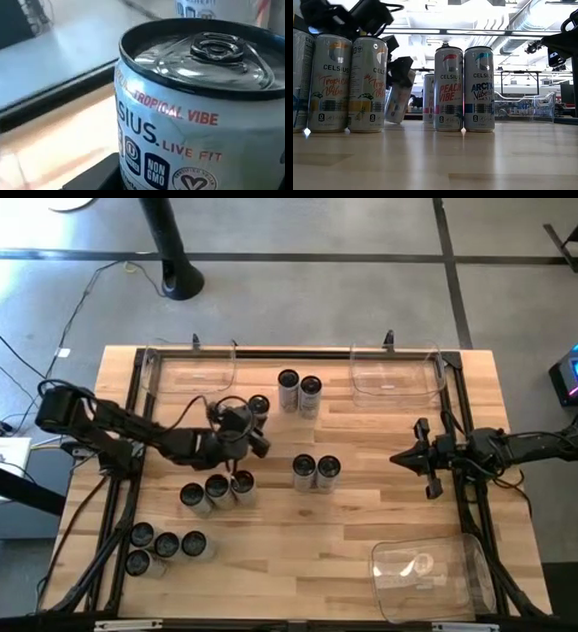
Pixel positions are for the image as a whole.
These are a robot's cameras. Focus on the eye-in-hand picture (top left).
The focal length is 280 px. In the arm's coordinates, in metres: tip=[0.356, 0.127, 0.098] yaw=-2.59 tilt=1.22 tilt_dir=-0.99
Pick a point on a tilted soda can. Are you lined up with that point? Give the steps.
Tilted soda can: at (213, 132)
Where the gripper would land if lowered vertically: (201, 167)
Offset right in the image ≈ 0.001 m
Offset up in the image ≈ -0.027 m (as if seen from straight overhead; perspective puts the point's pixel above the landing spot)
Image right, in the arm's axes = (cos(yaw), sin(yaw)) = (cos(-2.59), sin(-2.59)) = (-0.852, -0.524)
Image up, in the arm's axes = (-sin(yaw), cos(yaw)) = (0.524, -0.852)
Move = offset right · image right + offset up · image up = 0.001 · (-0.852, -0.524) + (-0.027) · (0.524, -0.852) = (-0.015, 0.022) m
New position = tip + move = (0.356, 0.127) + (-0.015, 0.022) = (0.341, 0.149) m
Length of the move = √((-0.015)² + 0.022²) = 0.027 m
Lined up (within 0.02 m)? 0.027 ≥ 0.02, so no
